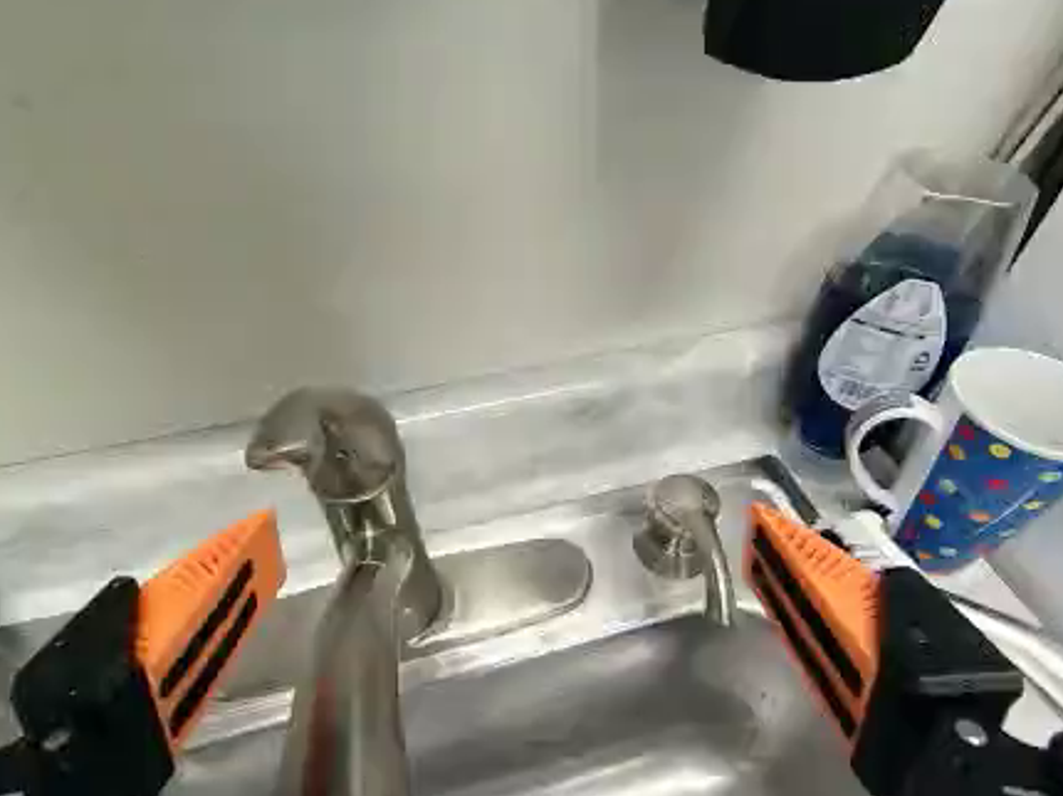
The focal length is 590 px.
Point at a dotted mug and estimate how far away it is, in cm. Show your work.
Pixel: (1019, 423)
Edge pixels: (944, 382), (1039, 515)
Span in the image = sqrt((1039 - 944)**2 + (515 - 382)**2) = 163 px
Real span ~ 9.2 cm
Distance = focal length * real span / span in the image = 590 * 9.2 / 163 = 33.3 cm
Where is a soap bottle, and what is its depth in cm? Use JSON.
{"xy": [938, 231], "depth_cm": 32.1}
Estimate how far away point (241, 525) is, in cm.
16.2
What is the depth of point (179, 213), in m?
0.282
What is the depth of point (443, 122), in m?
0.286
